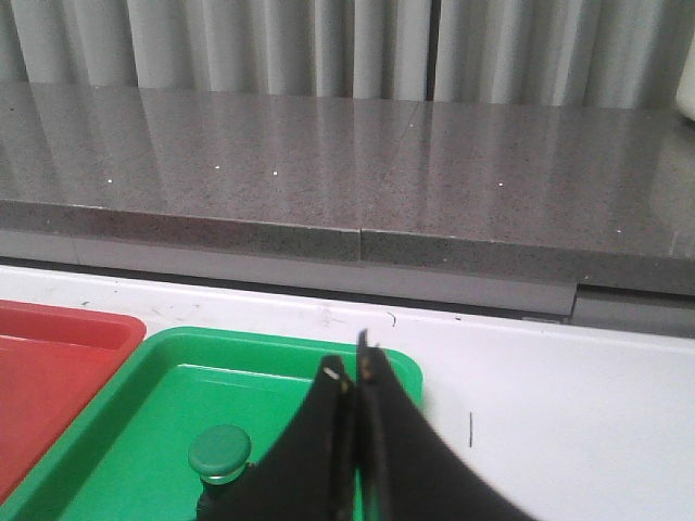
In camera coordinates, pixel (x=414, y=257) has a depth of 56.4 centimeters.
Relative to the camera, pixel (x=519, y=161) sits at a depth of 75.7 centimeters.
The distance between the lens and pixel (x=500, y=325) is 56.9 centimeters.
